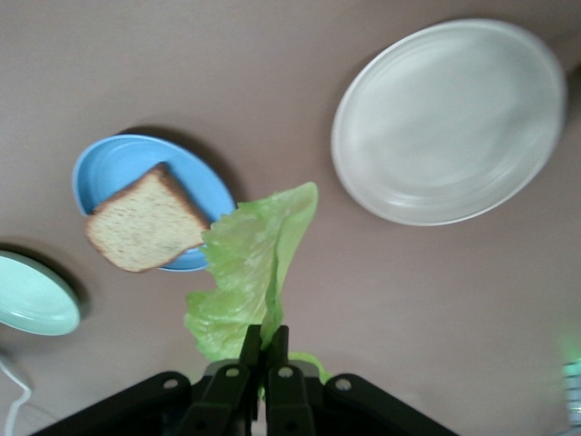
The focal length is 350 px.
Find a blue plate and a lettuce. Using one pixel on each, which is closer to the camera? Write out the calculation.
Blue plate: at (117, 163), depth ≈ 40.3 cm
Lettuce: at (250, 273), depth ≈ 16.1 cm
Comparison: 16.1 < 40.3
Answer: lettuce
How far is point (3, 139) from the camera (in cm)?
41.2
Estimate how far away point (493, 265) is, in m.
0.440
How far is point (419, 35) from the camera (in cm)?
27.8
